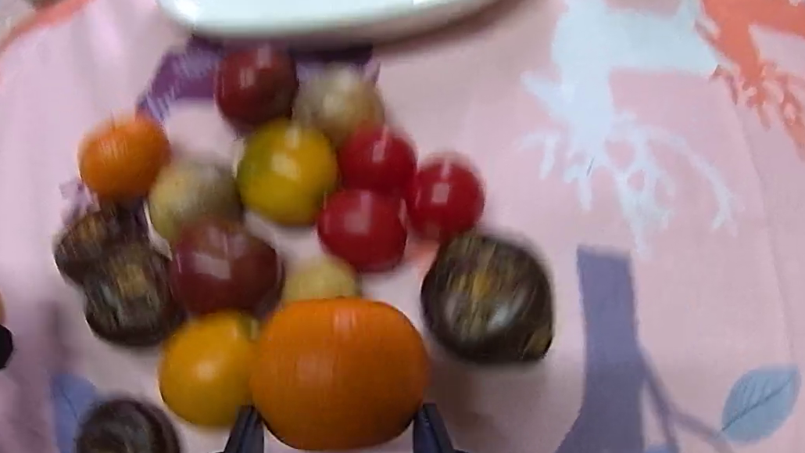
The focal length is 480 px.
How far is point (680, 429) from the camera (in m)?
0.14
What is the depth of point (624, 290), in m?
0.16
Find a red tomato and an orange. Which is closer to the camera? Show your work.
Red tomato: pixel (363, 228), depth ≈ 16.5 cm
Orange: pixel (341, 370), depth ≈ 10.7 cm
Depths: 10.7 < 16.5
Closer to the camera: orange
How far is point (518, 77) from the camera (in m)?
0.21
